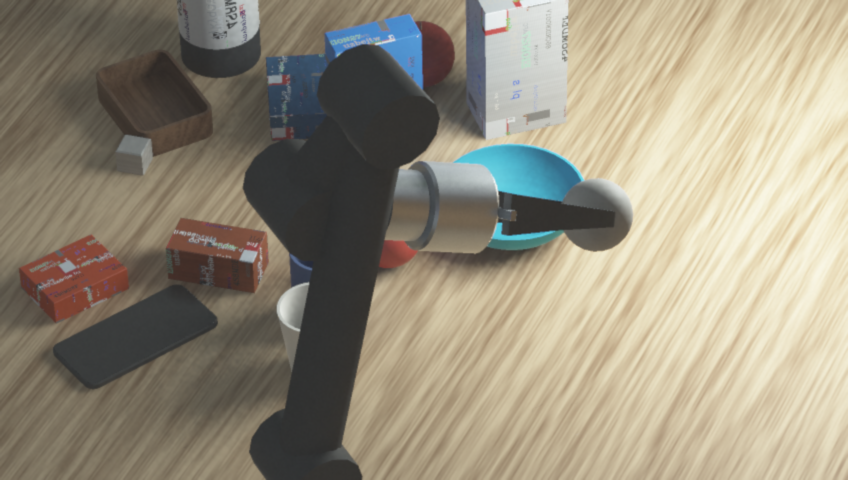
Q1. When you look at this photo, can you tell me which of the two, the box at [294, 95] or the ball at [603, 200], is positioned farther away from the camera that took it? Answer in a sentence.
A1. Depth comparison of the box at [294, 95] and the ball at [603, 200]: the farther is the box.

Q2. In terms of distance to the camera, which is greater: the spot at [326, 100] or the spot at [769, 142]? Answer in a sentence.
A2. As for the spot at [326, 100] and the spot at [769, 142], the farther away is the spot at [769, 142].

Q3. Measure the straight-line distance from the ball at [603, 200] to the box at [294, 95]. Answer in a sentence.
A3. The ball at [603, 200] and the box at [294, 95] sit about 2.1 feet from each other.

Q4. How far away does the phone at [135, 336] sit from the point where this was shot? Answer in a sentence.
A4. In this image, the depth of the phone at [135, 336] is roughly 10.9 feet.

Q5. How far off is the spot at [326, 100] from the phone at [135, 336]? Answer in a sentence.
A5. From the phone at [135, 336] to the spot at [326, 100] it is 1.9 feet.

